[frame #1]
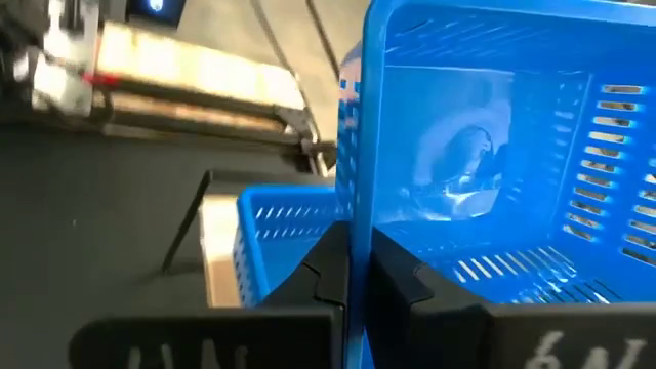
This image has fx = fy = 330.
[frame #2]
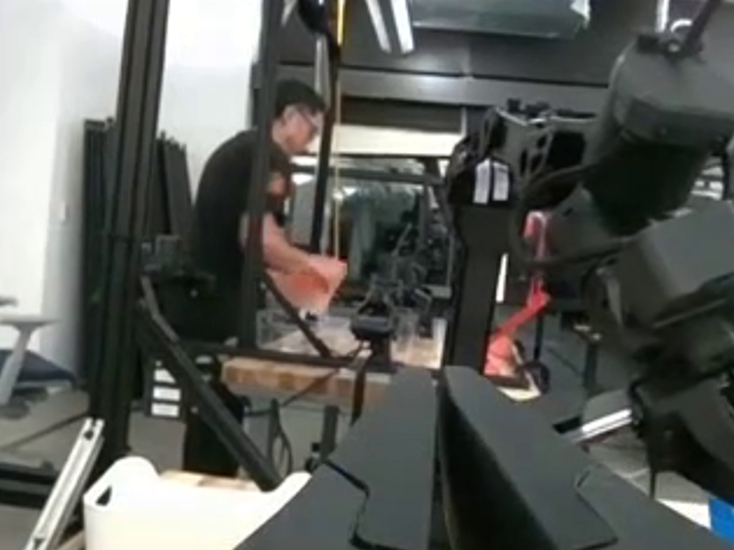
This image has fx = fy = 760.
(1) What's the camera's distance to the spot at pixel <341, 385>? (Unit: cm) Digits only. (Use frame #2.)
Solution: 196.4
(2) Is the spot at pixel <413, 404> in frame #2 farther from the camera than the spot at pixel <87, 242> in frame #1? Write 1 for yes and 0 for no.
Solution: 0
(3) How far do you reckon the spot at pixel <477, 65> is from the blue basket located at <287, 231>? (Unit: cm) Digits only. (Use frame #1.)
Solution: 14.6
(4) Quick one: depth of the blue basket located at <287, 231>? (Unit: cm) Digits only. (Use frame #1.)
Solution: 22.1
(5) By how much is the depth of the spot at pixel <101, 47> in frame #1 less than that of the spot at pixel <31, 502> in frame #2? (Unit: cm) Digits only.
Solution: 41.6
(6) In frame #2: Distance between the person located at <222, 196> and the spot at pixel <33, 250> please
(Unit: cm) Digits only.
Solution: 234.9
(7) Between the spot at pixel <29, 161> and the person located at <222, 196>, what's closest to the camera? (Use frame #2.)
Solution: person located at <222, 196>
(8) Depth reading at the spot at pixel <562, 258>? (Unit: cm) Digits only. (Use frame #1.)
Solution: 19.3
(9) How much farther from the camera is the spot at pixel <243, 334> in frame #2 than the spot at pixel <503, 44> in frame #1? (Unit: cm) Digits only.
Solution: 212.7
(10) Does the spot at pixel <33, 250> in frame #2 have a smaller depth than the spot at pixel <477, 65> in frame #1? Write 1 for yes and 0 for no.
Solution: 0
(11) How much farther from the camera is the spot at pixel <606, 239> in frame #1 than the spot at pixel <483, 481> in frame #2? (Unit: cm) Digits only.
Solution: 10.3
